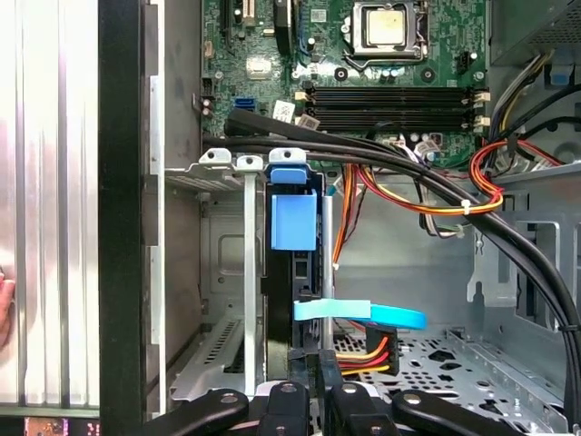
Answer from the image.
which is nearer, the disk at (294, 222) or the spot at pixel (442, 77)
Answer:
disk at (294, 222)
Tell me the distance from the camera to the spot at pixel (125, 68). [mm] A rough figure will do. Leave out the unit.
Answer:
153
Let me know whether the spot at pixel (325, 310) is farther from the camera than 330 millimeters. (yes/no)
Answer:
no
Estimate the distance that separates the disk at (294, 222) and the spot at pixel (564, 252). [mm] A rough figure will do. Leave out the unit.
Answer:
174
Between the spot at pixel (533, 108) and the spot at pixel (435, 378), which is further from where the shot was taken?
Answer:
spot at pixel (533, 108)
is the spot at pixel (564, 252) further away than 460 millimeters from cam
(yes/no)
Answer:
no
